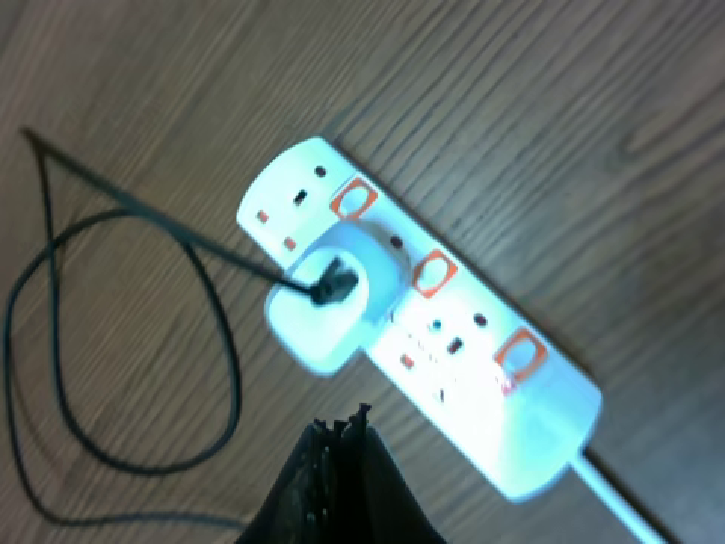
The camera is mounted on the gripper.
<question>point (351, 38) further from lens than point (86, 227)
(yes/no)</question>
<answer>No</answer>
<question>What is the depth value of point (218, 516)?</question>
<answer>318 mm</answer>
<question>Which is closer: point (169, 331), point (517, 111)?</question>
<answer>Point (517, 111)</answer>
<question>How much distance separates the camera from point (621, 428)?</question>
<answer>233 mm</answer>
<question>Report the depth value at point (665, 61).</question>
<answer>219 mm</answer>
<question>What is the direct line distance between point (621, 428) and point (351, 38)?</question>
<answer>243 mm</answer>
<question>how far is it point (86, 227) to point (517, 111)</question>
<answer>296 mm</answer>
